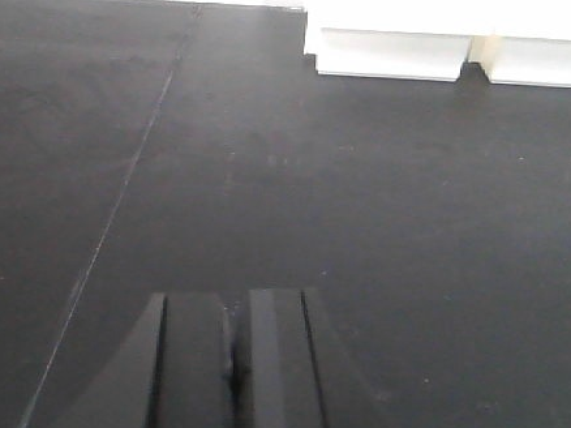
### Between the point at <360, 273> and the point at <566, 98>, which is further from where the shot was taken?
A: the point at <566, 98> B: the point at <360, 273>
A: the point at <566, 98>

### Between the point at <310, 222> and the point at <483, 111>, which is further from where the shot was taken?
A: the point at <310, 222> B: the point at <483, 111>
B: the point at <483, 111>

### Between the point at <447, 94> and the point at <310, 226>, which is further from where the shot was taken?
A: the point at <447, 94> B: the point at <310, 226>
A: the point at <447, 94>

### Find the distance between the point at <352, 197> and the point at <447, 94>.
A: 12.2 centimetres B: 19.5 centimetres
B: 19.5 centimetres

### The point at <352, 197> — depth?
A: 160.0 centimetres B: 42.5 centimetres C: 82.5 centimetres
B: 42.5 centimetres

